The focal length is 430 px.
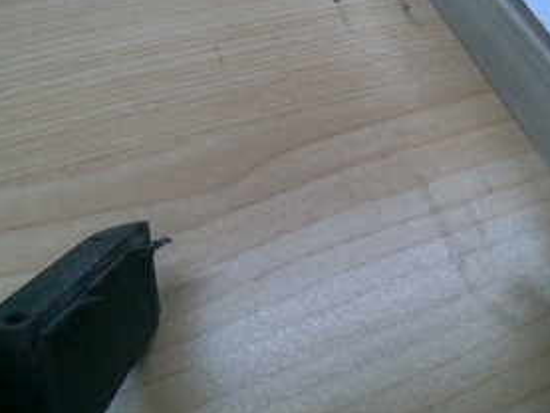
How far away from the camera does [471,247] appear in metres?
0.101

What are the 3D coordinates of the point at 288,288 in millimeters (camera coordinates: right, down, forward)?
(3, 19, 101)

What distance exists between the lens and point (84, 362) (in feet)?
0.220

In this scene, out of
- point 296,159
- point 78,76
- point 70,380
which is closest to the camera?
point 70,380

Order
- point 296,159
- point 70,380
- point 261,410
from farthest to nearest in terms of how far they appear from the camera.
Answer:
point 296,159
point 261,410
point 70,380

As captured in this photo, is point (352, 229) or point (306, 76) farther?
point (306, 76)

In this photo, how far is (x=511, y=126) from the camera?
116 millimetres

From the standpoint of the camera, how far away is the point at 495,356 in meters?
0.089

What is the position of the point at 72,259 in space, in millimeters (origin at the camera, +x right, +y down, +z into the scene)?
(-34, 9, 74)

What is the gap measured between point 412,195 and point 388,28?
0.202 ft

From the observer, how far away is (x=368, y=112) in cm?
12.3

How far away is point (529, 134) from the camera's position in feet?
0.370

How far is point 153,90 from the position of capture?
134 millimetres

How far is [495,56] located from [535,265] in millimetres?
61

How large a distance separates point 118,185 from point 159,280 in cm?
3.1

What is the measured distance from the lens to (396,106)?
4.84 inches

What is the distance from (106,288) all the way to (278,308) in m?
0.041

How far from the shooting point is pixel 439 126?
0.118 metres

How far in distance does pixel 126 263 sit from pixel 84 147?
6.2 cm

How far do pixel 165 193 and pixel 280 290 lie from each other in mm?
41

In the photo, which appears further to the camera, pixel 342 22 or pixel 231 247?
pixel 342 22

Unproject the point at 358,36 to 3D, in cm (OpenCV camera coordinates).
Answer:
(2.7, -5.4, 13.7)

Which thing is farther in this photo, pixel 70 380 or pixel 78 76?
pixel 78 76
